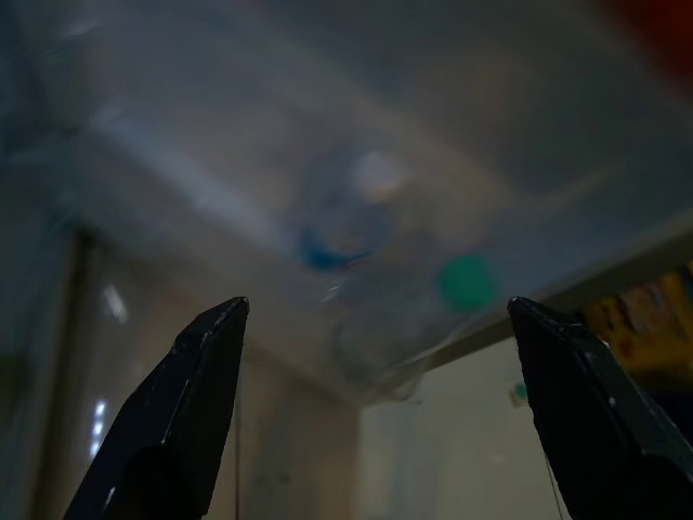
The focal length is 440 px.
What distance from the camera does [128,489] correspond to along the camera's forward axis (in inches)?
2.40

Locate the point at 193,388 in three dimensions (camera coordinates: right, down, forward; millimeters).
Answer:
(-27, 22, 75)

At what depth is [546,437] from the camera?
8.9cm

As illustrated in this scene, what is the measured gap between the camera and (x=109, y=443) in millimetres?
65

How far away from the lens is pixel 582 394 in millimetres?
77

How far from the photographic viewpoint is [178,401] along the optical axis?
0.071 m

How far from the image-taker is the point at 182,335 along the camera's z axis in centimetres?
8.4

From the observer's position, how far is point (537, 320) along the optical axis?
0.316 feet

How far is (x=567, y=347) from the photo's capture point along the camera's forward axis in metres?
0.083

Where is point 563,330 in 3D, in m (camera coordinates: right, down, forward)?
(0.044, 0.014, 0.087)

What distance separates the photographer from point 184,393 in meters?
0.073
